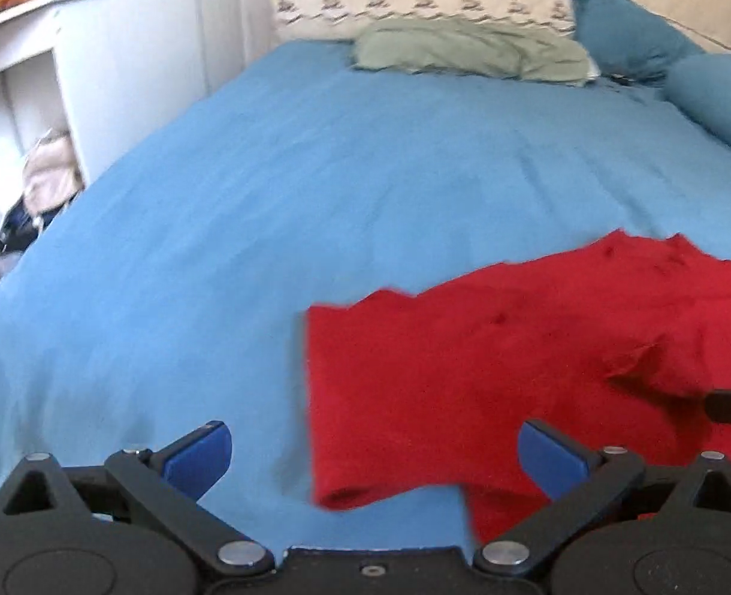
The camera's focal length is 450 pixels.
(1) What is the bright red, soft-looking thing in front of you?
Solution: It is a piece of red fabric that looks like a garment.
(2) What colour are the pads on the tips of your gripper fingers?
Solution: Dark blue
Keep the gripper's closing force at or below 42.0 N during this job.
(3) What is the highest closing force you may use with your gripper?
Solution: You may use a closing force of up to 42.0 N.
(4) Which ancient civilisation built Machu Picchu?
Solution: The Inca
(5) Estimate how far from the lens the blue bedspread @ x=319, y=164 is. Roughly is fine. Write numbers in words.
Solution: Five hundred twenty-six millimetres
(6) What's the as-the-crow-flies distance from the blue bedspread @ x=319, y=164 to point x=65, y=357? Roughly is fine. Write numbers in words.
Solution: Three hundred sixty-three millimetres
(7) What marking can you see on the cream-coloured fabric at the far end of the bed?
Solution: It has rows of small dark motifs across it.
